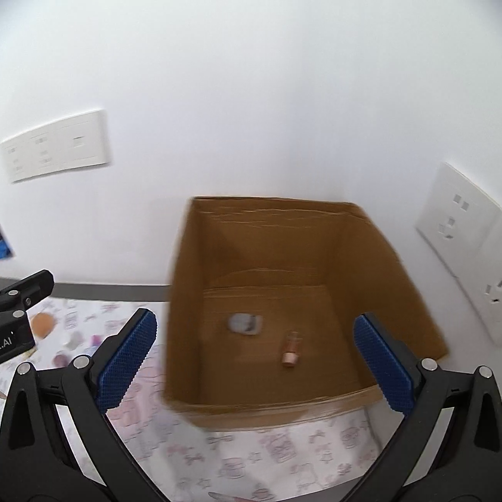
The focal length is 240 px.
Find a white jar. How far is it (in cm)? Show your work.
Position in the image: (245, 323)
Endpoints: (227, 322), (261, 325)
Apparent span = sqrt((261 - 227)^2 + (325 - 322)^2) = 34 px
Physical span ≈ 5.8 cm
Depth = focal length * physical span / apparent span = 240 * 5.8 / 34 = 40.9 cm
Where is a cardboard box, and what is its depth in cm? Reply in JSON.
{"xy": [388, 278], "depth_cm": 28.0}
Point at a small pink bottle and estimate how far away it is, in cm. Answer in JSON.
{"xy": [290, 350], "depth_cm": 36.4}
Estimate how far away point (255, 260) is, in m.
0.41
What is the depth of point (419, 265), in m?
0.23
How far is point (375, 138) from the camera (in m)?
0.29
